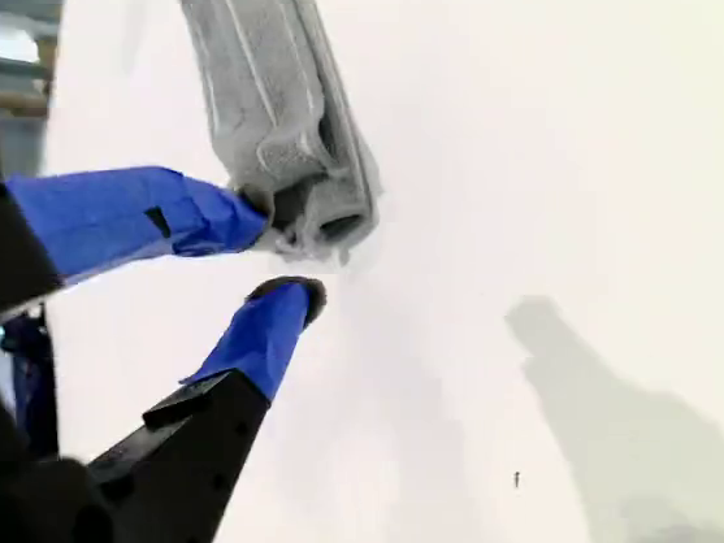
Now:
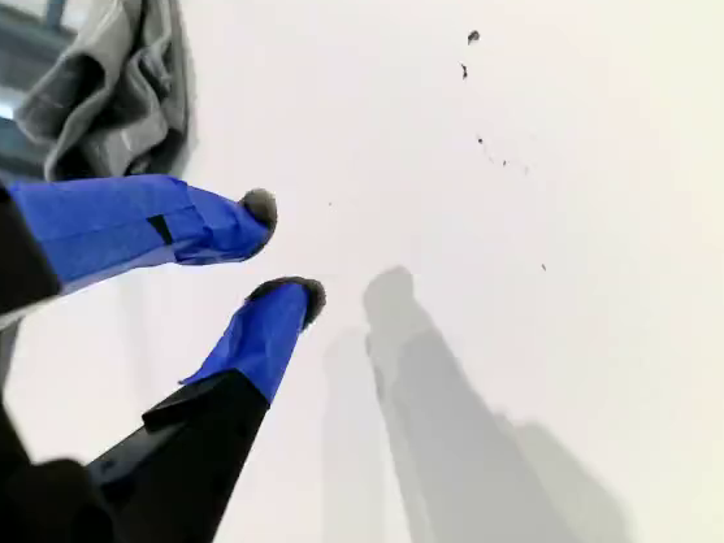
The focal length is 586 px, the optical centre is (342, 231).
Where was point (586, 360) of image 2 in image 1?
out of view
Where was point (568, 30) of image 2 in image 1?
out of view
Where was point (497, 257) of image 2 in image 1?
out of view
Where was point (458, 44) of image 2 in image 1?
out of view
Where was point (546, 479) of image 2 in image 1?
out of view
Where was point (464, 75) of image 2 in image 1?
out of view
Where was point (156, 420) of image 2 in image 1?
on the gripper
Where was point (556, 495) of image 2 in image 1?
out of view
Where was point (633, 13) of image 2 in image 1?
out of view
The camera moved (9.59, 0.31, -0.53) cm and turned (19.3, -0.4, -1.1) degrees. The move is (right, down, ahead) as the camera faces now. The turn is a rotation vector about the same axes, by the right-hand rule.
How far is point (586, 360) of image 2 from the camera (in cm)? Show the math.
Same point in image 1: out of view, so can't triangulate
Depth by eye ≈ 10.4 cm
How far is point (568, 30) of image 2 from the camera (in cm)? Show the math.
Same point in image 1: out of view, so can't triangulate
Depth by eye ≈ 11.8 cm
